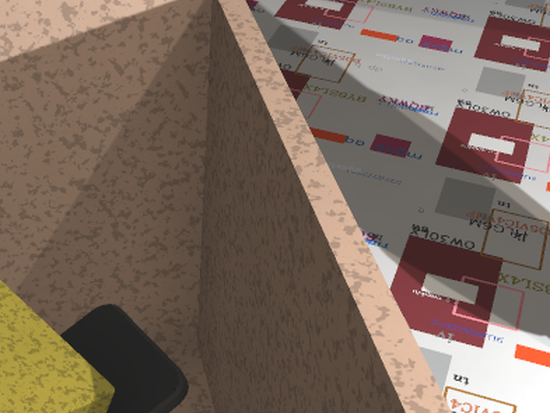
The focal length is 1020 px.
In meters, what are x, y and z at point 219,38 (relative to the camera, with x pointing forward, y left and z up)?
(0.451, 0.025, 0.074)

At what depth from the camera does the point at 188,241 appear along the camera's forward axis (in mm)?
538

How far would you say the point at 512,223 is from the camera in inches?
27.84

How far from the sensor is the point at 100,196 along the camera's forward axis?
508mm

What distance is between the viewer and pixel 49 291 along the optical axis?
21.08 inches

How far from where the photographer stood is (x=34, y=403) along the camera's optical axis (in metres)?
0.39

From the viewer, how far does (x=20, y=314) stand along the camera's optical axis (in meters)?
0.43

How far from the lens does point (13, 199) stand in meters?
0.50

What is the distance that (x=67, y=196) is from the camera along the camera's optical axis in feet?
1.65

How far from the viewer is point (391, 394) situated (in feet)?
0.88
